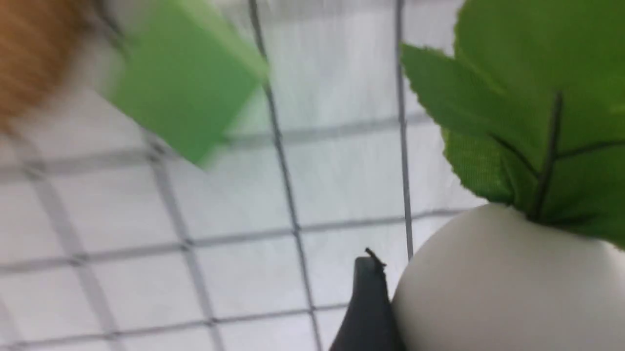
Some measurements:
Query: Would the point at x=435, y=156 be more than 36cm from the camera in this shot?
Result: no
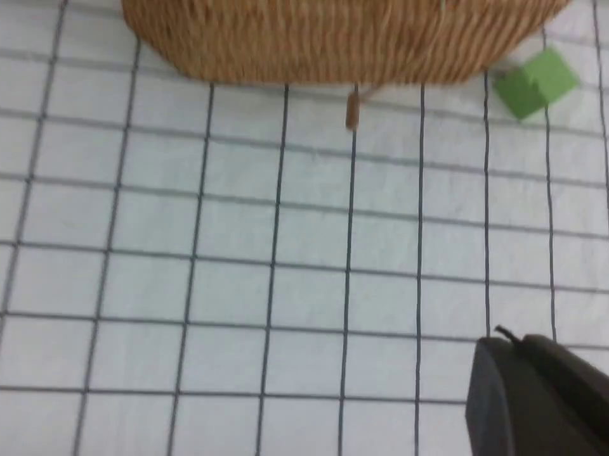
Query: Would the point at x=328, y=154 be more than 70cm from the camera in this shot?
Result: no
